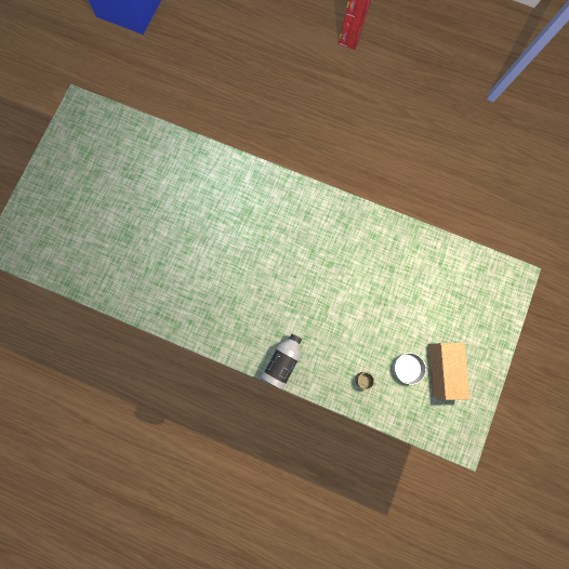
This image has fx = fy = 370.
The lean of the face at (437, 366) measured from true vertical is 1 deg.
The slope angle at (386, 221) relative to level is 0 deg.
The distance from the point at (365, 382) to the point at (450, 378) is 7.7 inches.
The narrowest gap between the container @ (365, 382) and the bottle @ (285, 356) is 6.0 inches.
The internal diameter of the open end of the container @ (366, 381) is 1.5 inches.
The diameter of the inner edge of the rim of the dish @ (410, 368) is 2.9 inches.
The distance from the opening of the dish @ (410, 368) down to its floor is 0.9 inches.
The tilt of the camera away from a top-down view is 10 deg.
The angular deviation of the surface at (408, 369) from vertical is 90 deg.
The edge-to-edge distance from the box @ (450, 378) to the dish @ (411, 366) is 0.8 inches.
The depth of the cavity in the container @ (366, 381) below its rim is 1.0 inches.
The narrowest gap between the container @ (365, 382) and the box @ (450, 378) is 6.0 inches.
